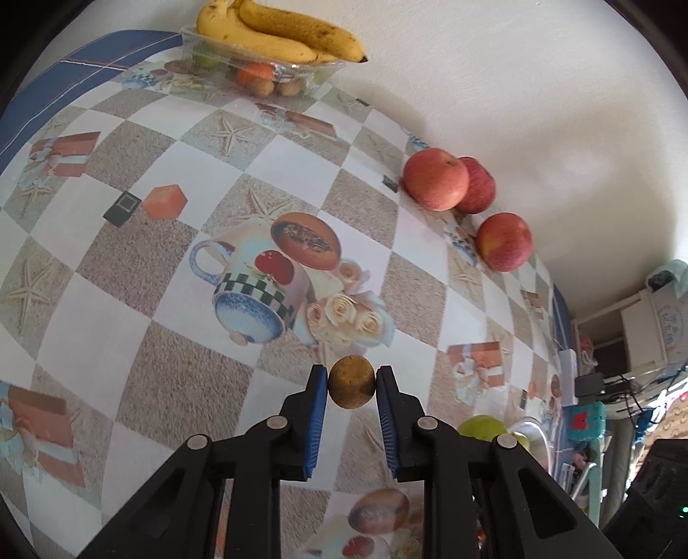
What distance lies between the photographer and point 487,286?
0.913 ft

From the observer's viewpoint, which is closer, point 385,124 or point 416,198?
point 416,198

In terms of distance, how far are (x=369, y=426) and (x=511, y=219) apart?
0.28 metres

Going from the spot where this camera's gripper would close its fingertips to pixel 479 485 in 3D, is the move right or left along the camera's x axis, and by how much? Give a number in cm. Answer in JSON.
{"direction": "right", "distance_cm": 4.3}

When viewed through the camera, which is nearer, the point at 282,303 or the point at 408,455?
the point at 408,455

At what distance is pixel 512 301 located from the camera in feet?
1.01

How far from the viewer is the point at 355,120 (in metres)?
0.27

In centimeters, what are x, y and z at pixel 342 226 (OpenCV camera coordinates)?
(-0.5, -5.7, 19.3)

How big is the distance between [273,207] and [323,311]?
0.08 m

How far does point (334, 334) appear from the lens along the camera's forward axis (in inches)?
6.52

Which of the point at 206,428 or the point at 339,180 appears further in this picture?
the point at 339,180

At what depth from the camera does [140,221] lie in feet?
0.39

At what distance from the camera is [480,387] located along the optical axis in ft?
0.73

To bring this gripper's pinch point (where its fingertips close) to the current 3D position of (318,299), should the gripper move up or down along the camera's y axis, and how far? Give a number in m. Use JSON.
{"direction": "up", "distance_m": 0.036}

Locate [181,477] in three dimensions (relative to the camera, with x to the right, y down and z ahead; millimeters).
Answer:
(-48, 50, 52)

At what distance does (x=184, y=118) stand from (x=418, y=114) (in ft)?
1.01

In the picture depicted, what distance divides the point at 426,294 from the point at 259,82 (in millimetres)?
267

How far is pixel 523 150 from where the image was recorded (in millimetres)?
290

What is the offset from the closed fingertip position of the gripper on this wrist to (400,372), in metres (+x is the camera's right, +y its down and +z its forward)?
(0.038, 0.016, 0.052)

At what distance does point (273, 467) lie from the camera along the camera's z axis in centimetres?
6.1

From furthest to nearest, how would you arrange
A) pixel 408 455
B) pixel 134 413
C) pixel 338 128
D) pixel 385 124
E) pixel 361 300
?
pixel 385 124, pixel 338 128, pixel 361 300, pixel 134 413, pixel 408 455

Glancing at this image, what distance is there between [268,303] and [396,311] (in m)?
0.10

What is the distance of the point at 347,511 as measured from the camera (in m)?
0.13

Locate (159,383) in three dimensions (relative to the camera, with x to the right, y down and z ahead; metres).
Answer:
(-0.097, 0.041, 0.105)

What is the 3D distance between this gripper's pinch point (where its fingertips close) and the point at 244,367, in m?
0.06

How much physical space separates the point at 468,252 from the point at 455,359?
0.452 feet

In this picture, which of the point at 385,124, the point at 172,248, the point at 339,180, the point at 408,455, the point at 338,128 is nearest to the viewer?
the point at 408,455
